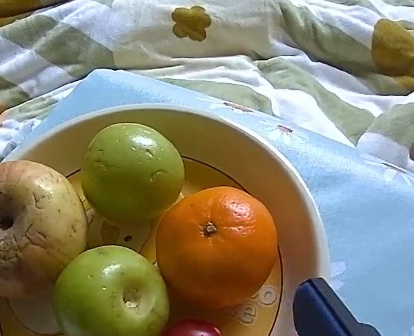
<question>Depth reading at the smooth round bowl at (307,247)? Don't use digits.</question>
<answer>Nineteen centimetres.</answer>
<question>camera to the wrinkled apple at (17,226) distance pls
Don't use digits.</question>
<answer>Sixteen centimetres.</answer>
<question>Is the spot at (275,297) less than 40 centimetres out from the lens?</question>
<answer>Yes.</answer>
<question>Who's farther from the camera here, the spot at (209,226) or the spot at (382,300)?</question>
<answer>The spot at (382,300).</answer>
